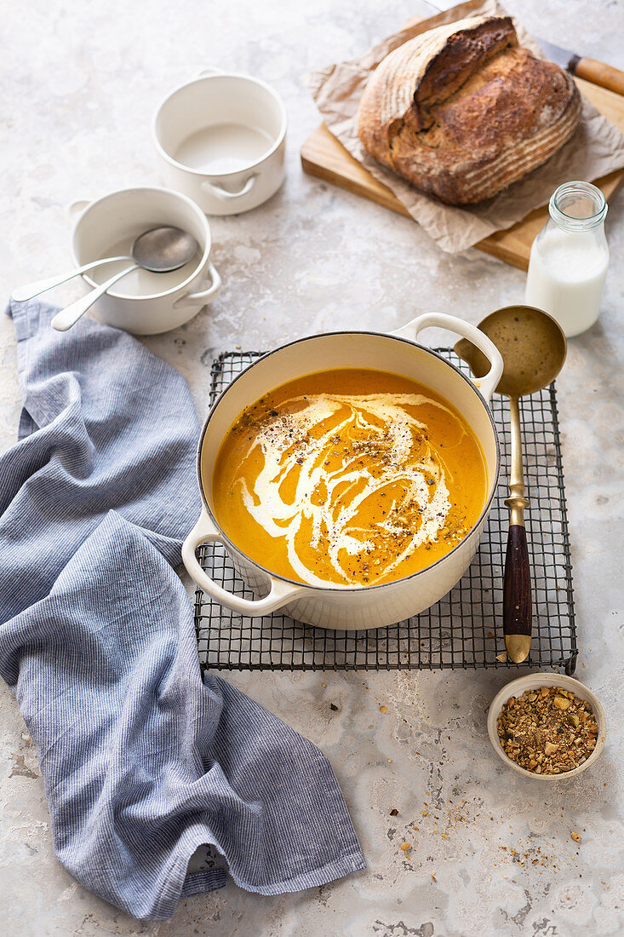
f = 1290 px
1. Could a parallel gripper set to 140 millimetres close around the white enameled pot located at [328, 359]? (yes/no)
No.
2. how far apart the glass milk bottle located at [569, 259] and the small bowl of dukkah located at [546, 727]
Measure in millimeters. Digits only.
397
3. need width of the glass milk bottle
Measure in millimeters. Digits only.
65
